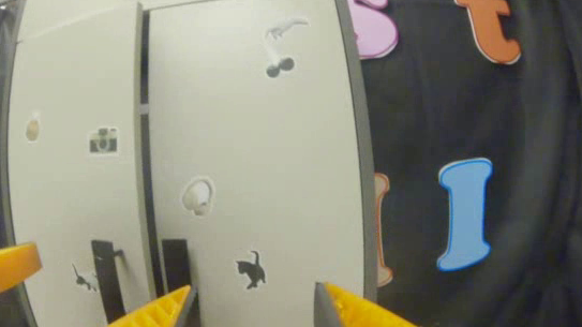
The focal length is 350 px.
Prompt: How far does pixel [393, 246] lie from the point of view of this shot? (Unit: cm) Return JSON.
Response: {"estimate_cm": 77.6}

Prompt: What's the depth to pixel [121, 74]? (Unit: cm) Return JSON.
Response: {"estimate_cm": 36.8}

Prompt: distance from camera to pixel [49, 60]? (Unit: cm) Return JSON.
Response: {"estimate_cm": 37.8}

Prompt: From where this photo was taken, how far away is pixel [543, 132]? (Unit: cm) Return JSON.
Response: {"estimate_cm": 73.2}

Prompt: Give me the direct distance from pixel [396, 121] to pixel [121, 74]. (Unit: cm) Return JSON.
Response: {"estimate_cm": 59.9}

Prompt: Let me know the depth of pixel [396, 121]. (Unit: cm) Return JSON.
Response: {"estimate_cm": 77.0}

Prompt: If I'm looking through this camera, how far away is pixel [287, 31]? (Unit: cm) Return JSON.
Response: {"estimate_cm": 41.9}

